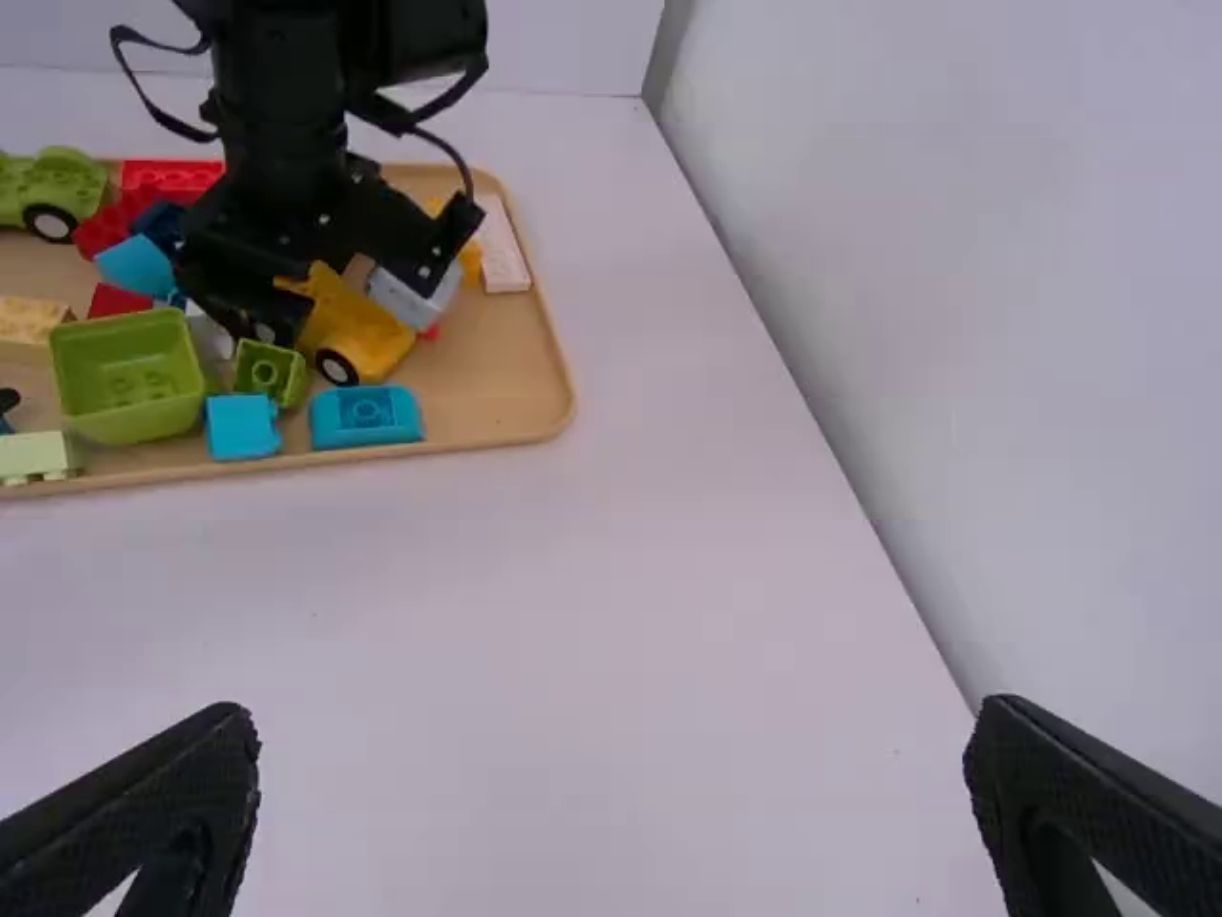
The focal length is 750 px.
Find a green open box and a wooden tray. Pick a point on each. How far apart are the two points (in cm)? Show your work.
Green open box: pixel (128, 377), depth ~ 40.7 cm
Wooden tray: pixel (514, 381), depth ~ 49.6 cm
Difference across the image ~ 20.1 cm
Depth difference = 49.6 - 40.7 = 8.9 cm
Total distance = sqrt(difference across the image**2 + depth difference**2) = sqrt(20.1**2 + 8.9**2) = 22.0 cm
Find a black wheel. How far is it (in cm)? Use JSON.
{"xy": [337, 367], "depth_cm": 44.8}
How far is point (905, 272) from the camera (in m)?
0.485
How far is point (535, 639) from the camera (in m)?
0.401
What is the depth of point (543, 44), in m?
0.672
